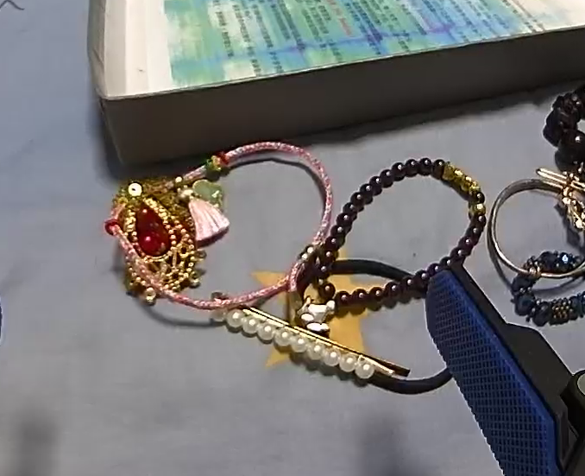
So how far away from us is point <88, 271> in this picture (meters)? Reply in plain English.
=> Point <88, 271> has a depth from the camera of 0.180 meters.
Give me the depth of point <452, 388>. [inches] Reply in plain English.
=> From where the picture was taken, point <452, 388> is about 6.6 inches away.
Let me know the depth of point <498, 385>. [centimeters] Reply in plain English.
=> Measured from the camera, point <498, 385> is 8.6 centimeters away.
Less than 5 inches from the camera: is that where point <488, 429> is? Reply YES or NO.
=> YES
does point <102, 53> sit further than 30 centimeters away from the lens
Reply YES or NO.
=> NO
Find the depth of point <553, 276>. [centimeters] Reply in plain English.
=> Looking through the camera, point <553, 276> is about 17.5 centimeters away.
